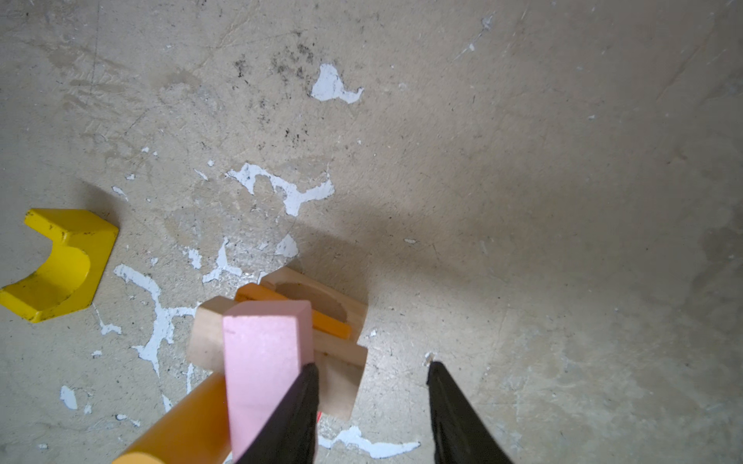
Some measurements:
Input: Tell me how far the end effector's fingertips are from the pale pink block.
(A) 0.018 m (B) 0.040 m
Output: B
Input: Please give the horizontal and the vertical move that line up the jaws with the orange cylinder at (189,435).
(A) left 0.061 m / down 0.011 m (B) right 0.061 m / down 0.011 m
Output: A
Input: left/right distance from the fingertips to the orange bar at (326,324)
Output: Left 0.020 m.
Input: Moving forward 0.06 m along where it's aimed, does the hand stay short of the orange bar at (326,324)?
(A) No (B) Yes
Output: A
